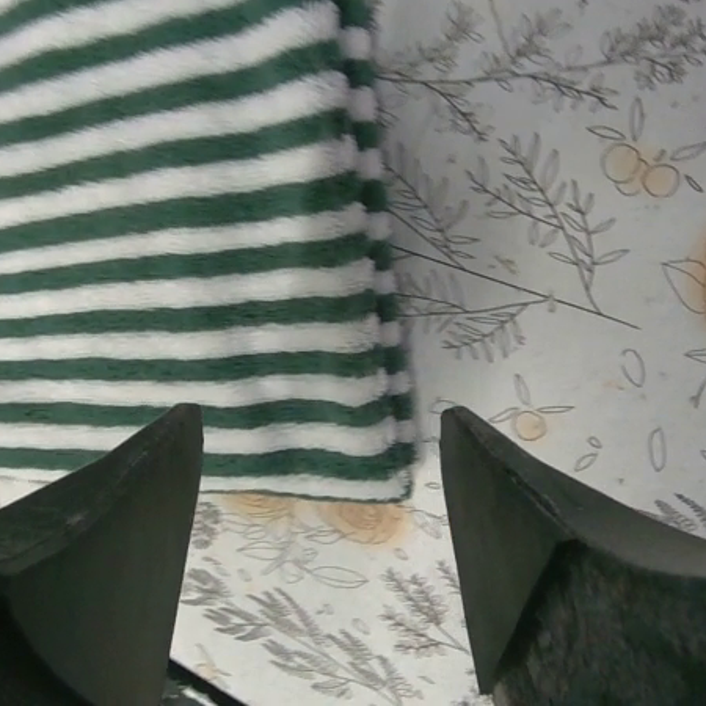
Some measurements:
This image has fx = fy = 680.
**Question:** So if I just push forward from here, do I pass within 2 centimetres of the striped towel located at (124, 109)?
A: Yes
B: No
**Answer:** B

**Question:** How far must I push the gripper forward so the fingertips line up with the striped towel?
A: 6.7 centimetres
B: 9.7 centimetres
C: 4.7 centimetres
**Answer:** B

